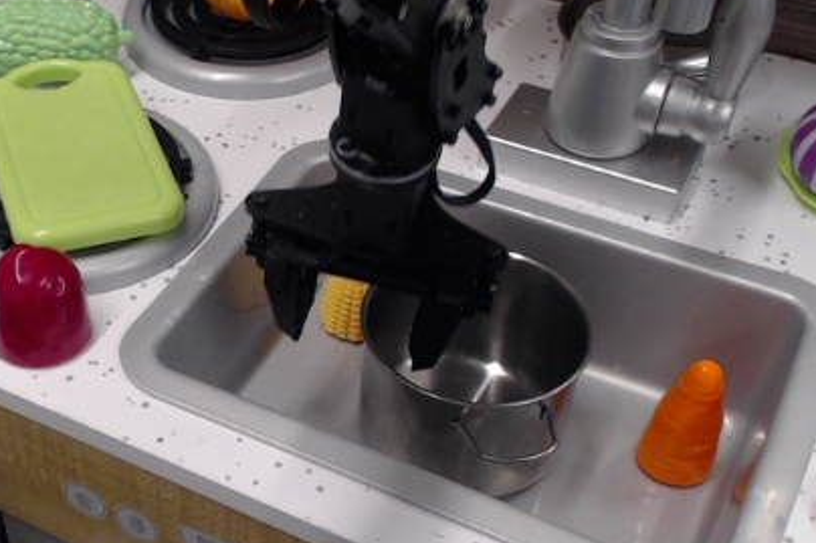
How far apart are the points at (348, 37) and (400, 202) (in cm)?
6.4
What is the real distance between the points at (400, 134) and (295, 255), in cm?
8.9
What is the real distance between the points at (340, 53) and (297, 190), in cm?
8.1
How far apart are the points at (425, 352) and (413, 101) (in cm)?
13.0
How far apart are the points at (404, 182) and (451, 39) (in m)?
0.063
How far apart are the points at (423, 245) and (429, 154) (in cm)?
4.5
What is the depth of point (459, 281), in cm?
48.0
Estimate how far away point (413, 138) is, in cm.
42.3
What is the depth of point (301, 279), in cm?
50.3
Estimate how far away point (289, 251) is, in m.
0.490
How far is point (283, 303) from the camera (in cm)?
50.9
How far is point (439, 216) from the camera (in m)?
0.483
